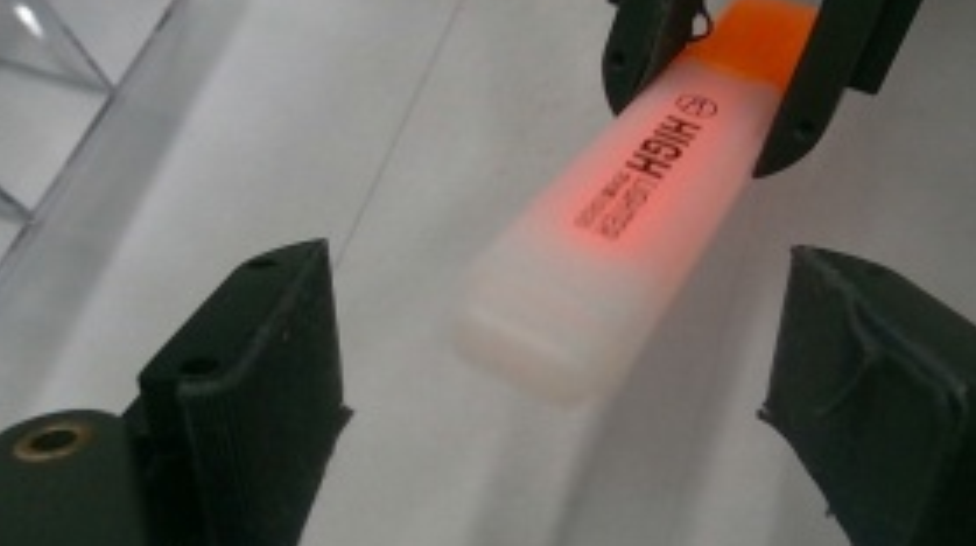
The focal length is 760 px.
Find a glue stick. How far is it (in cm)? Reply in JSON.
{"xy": [575, 278], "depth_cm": 10.5}
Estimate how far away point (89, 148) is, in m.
0.20
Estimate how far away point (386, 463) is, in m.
0.17
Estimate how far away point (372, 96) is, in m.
0.20
